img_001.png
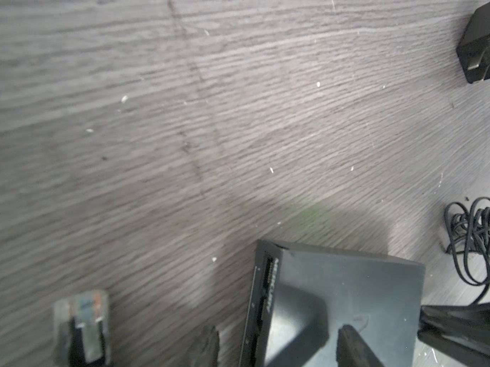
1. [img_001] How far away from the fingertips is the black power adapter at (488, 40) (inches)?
9.7
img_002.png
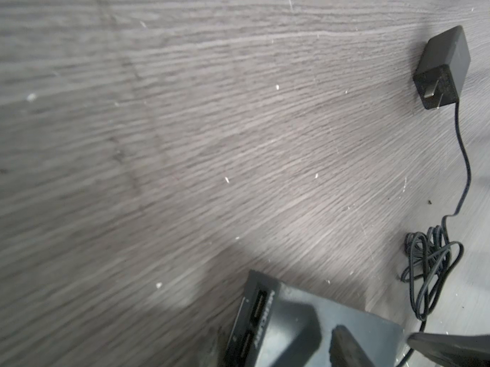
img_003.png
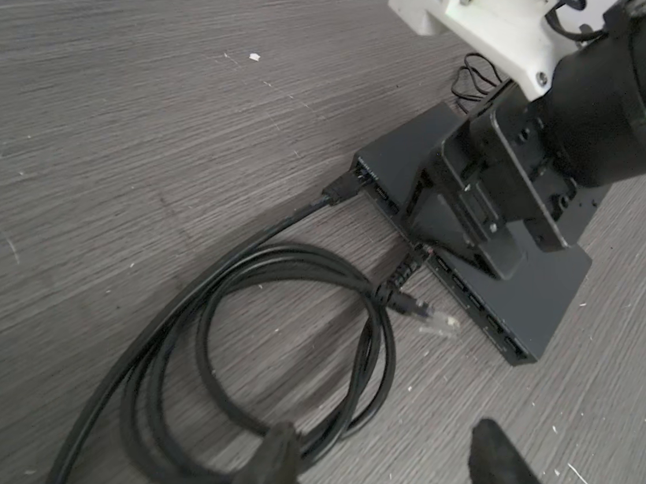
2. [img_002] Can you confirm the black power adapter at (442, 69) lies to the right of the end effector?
yes
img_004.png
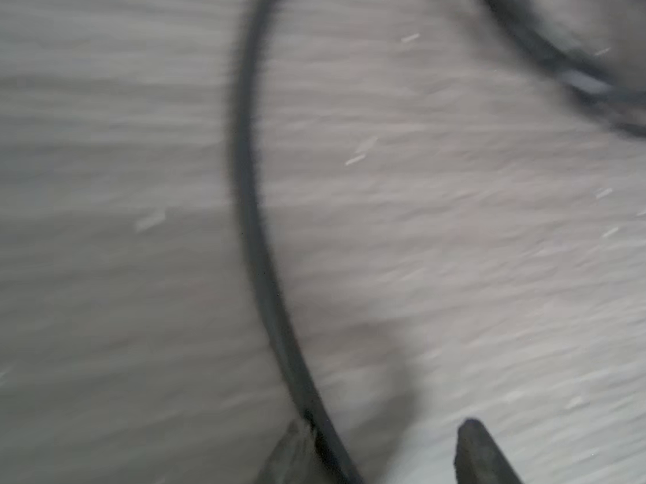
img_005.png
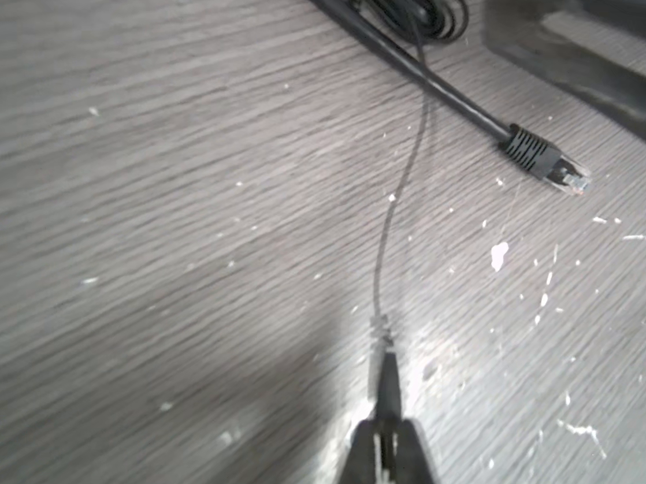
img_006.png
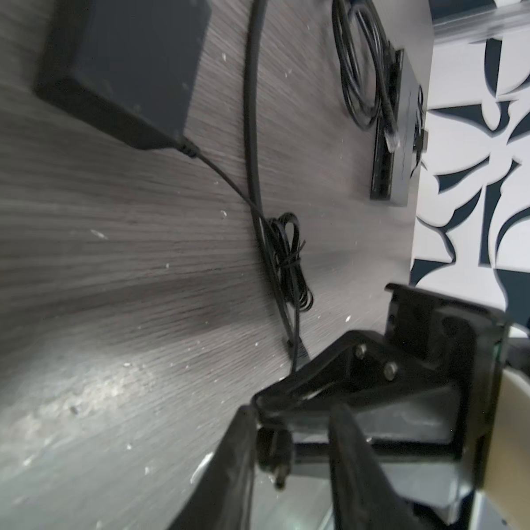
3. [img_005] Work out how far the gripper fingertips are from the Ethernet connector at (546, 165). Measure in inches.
4.6
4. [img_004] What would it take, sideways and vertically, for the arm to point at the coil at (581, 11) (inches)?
3.4 to the right and 3.5 up
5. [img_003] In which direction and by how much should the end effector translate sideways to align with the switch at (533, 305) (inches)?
3.8 to the right
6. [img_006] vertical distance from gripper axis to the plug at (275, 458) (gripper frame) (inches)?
0.3 down
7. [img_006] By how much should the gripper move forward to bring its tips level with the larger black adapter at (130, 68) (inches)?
1.4
